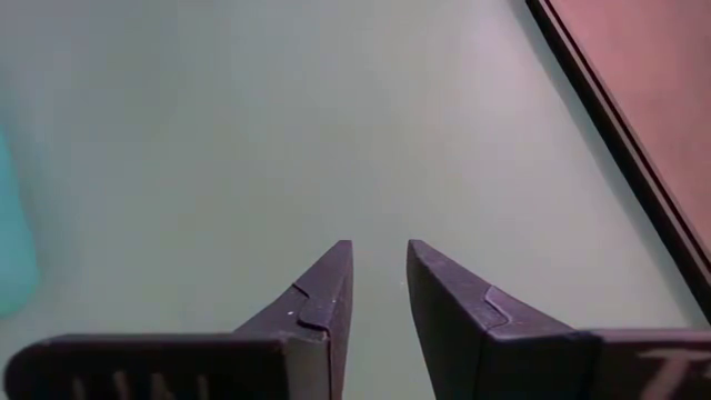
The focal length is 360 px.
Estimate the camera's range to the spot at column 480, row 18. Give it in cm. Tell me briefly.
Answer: 35.9cm from the camera.
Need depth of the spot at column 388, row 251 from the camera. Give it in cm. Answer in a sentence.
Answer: I'd estimate 25.7cm.
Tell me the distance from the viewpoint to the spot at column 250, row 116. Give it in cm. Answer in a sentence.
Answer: The spot at column 250, row 116 sits about 27.5cm away.
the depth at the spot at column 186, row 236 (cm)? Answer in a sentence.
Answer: It's about 23.6cm away.
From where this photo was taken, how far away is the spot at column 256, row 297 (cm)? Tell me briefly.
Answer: Approximately 23.0cm.
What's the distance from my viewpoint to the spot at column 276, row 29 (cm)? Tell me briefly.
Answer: Looks like 30.8cm.
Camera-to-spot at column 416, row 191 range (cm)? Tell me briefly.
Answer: Depth: 27.8cm.
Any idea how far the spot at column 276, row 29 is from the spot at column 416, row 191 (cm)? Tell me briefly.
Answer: Straight line: 18.4cm.
